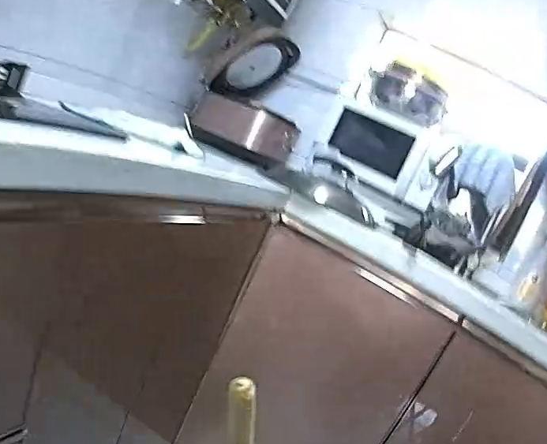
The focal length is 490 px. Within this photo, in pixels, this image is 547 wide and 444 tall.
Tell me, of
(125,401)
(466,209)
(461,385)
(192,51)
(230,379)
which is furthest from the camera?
(192,51)

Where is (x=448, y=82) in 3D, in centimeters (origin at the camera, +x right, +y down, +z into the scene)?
(59.5, -50.8, 155.7)

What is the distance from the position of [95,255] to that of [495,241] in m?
1.18

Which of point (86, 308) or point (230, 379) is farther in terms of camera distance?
point (230, 379)

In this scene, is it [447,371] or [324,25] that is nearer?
[447,371]

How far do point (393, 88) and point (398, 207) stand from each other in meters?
0.39

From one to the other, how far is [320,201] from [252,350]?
369 mm

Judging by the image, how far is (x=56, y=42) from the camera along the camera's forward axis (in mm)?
978

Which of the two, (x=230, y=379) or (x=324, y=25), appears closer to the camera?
(x=230, y=379)

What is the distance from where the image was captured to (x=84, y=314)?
1.904 ft

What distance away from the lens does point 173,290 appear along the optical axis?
0.78m

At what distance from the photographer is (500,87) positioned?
1503 mm

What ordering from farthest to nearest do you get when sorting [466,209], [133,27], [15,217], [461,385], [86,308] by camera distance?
[466,209] → [133,27] → [461,385] → [86,308] → [15,217]

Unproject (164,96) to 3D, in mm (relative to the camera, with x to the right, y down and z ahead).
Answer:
(-317, -391, 1414)

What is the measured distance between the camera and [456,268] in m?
1.24

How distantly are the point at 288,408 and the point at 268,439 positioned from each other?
0.10m

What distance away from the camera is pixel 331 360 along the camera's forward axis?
100.4 cm

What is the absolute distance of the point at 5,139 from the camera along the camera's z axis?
1.207 ft

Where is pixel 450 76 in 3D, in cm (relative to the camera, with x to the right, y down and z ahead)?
(60.2, -52.9, 155.6)

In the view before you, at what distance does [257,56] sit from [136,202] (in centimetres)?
101.6

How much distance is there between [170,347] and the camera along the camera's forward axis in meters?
0.87

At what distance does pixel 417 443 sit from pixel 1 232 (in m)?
0.90

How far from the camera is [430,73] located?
4.792 ft
